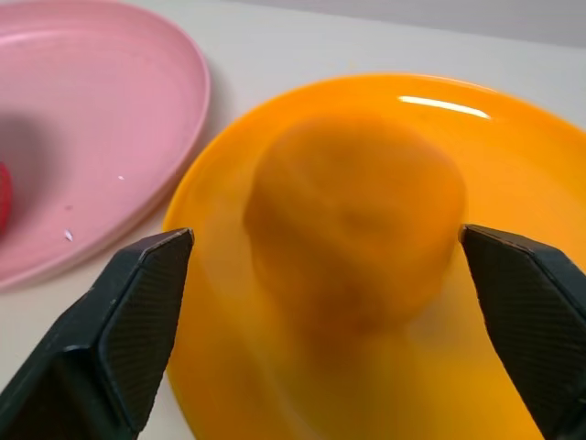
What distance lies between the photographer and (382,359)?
0.359ft

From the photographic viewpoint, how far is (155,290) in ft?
0.245

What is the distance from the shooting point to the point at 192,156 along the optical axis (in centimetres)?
16.8

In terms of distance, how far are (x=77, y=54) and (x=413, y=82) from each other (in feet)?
0.669

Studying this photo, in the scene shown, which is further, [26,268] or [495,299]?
[26,268]

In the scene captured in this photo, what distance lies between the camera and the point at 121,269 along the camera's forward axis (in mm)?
69

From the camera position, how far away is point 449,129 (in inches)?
7.29

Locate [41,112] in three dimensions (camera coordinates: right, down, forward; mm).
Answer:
(-137, -60, 198)

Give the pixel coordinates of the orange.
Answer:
(357, 230)

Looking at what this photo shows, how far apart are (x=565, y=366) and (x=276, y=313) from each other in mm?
79

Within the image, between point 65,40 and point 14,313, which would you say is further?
point 65,40

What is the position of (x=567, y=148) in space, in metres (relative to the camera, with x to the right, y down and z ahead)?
(0.133, -0.034, 0.170)

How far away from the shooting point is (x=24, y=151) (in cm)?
18.0

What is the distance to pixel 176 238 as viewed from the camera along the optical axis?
9.0cm

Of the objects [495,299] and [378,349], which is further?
[378,349]

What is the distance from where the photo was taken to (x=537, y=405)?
0.228 ft

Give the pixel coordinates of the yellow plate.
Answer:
(513, 165)

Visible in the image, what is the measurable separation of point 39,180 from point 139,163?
48 mm

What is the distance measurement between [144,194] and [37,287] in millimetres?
54
